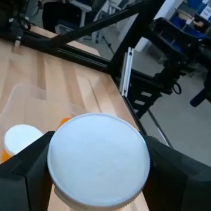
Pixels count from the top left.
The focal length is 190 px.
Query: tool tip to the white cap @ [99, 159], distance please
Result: 2.4 centimetres
